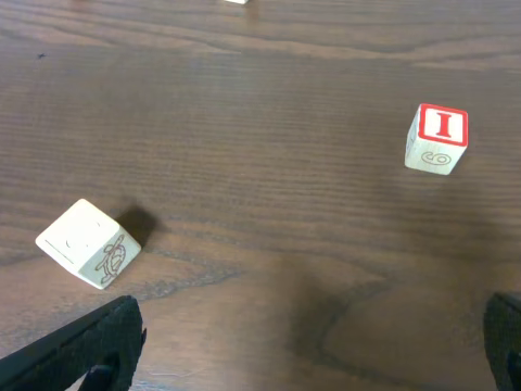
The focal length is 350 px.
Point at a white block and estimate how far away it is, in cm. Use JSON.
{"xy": [85, 240], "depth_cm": 16.9}
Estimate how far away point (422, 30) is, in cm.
31.0
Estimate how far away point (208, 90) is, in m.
0.265
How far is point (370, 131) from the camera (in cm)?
24.9
